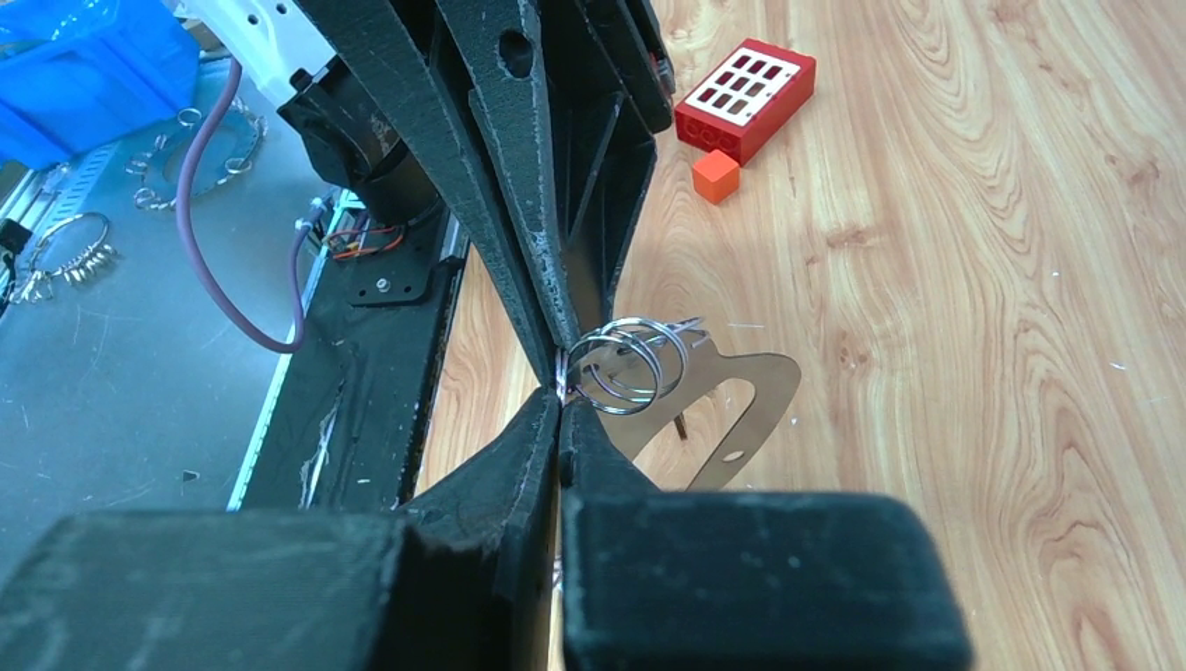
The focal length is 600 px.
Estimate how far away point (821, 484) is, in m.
0.333
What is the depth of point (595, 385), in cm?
15.0
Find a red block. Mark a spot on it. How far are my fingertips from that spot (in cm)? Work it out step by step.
Where the fingertips would meet: pixel (562, 404), depth ≈ 14.9 cm
Red block: pixel (739, 105), depth ≈ 45.0 cm
Forward = object depth − fingertip depth = 45.0 − 14.9 = 30.1 cm
Right of the fingertips ≈ 12.1 cm
Down from the fingertips ≈ -18.9 cm
Total distance = √(forward² + right² + down²) = √(30.1² + 12.1² + (-18.9)²) = 37.5 cm
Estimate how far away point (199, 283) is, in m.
0.537
